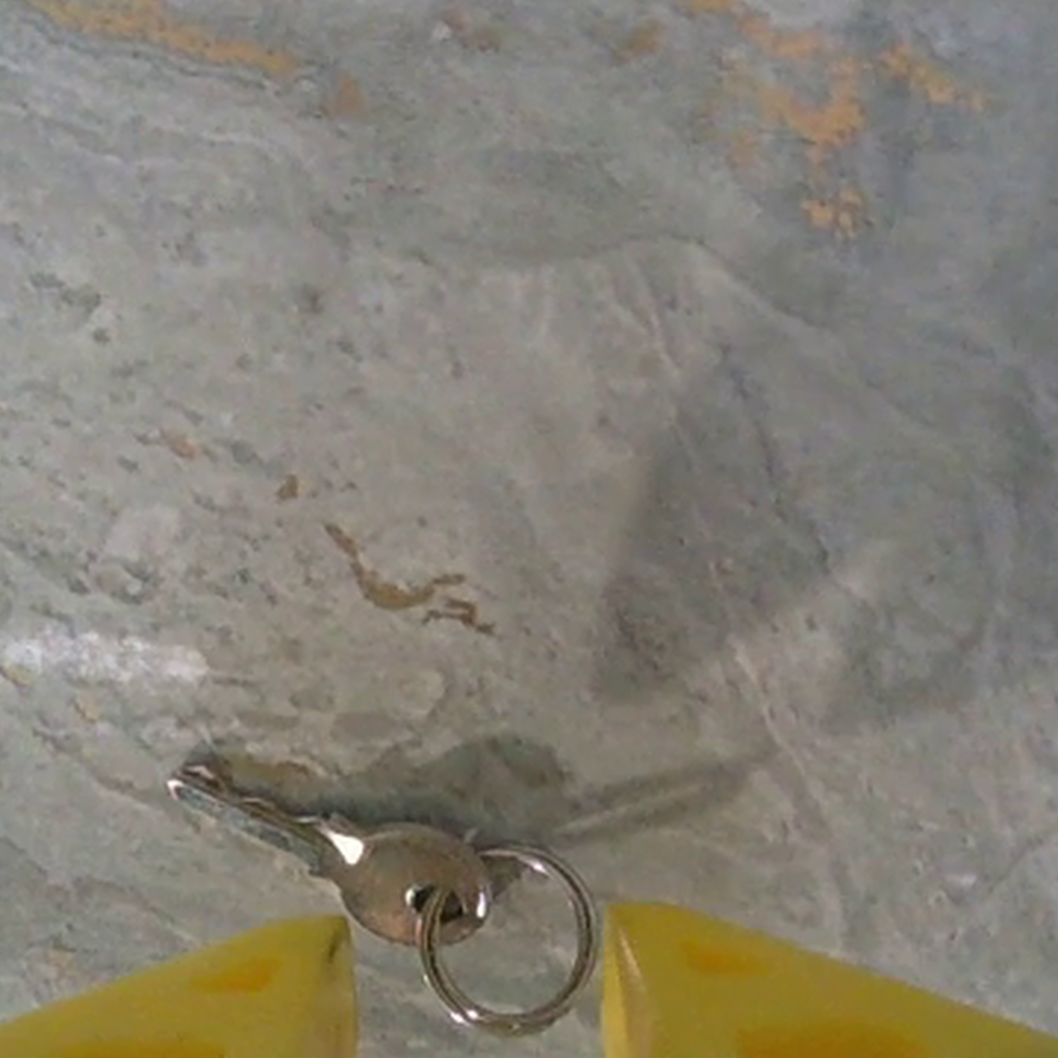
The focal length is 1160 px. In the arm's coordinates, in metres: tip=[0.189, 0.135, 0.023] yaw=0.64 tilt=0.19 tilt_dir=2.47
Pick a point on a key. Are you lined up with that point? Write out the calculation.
Key: pixel (331, 841)
Going straight down, the gripper lands at: (486, 889)
Offset right in the image: about -0.014 m
Offset up in the image: about 0.004 m
Image right, in the arm's axes = (cos(yaw), sin(yaw)) = (cos(0.64), sin(0.64)) = (0.802, 0.597)
Image up, in the arm's axes = (-sin(yaw), cos(yaw)) = (-0.597, 0.802)
Move = offset right * image right + offset up * image up = -0.014 * (0.802, 0.597) + 0.004 * (-0.597, 0.802) = (-0.014, -0.005) m
Target = tip + move = (0.189, 0.135) + (-0.014, -0.005) = (0.175, 0.130) m
Length of the move = sqrt((-0.014)^2 + (-0.005)^2) = 0.015 m
Lined up (within 0.02 m)? 0.015 < 0.02, so yes
